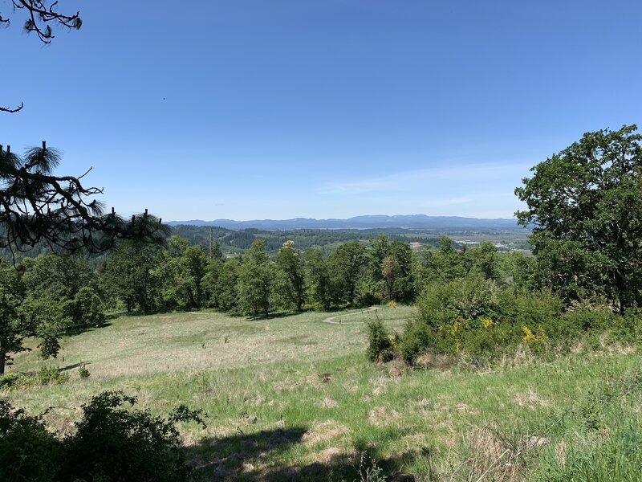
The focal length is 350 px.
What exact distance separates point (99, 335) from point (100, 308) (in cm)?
1020

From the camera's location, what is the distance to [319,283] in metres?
65.4

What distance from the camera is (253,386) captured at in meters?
13.9

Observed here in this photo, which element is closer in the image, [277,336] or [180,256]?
[277,336]

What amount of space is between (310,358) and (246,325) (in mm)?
30509

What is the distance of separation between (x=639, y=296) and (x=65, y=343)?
56.8m

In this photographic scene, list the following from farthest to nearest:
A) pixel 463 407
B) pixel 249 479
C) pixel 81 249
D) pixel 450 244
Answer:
pixel 450 244
pixel 463 407
pixel 249 479
pixel 81 249

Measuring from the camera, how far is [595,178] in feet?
60.7

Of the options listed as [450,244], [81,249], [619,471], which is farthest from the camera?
[450,244]

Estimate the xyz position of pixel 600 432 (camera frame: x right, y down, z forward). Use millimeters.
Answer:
(3401, 2328, 4215)

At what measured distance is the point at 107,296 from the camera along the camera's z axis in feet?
235

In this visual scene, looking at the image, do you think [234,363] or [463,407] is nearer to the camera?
[463,407]

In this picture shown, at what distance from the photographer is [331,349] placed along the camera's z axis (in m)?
25.5

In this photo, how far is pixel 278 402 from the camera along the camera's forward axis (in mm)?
11523

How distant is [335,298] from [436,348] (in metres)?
53.0

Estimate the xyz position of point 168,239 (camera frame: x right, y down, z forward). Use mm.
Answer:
(-2518, -20, 5738)

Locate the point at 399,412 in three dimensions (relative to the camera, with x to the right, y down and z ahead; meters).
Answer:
(1.97, 4.31, 8.73)

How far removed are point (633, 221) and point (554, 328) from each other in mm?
9144

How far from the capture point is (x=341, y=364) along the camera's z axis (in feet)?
56.0

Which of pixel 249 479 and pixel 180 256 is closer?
pixel 249 479

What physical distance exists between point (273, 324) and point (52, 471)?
4787 cm

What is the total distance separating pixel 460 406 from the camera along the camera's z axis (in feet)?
27.0

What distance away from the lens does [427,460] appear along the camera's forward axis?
17.4ft
